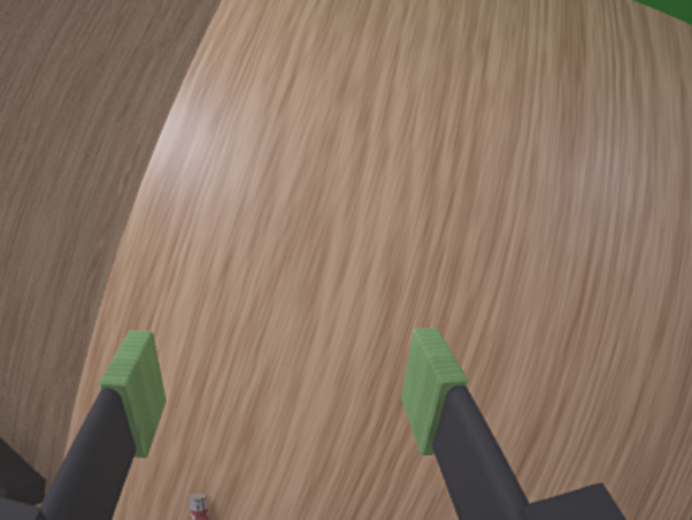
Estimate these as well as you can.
The range from the camera to the battery at (199, 515) is eleven inches.
From the lens, pixel (352, 212) is about twelve inches away.
The depth of pixel (392, 33) is thirteen inches.
Relative to the camera, pixel (383, 440) sits at a depth of eleven inches.
From where the picture was taken, pixel (468, 191) is about twelve inches away.
Between pixel (475, 120) and pixel (15, 293), the one that comes first in depth is pixel (475, 120).
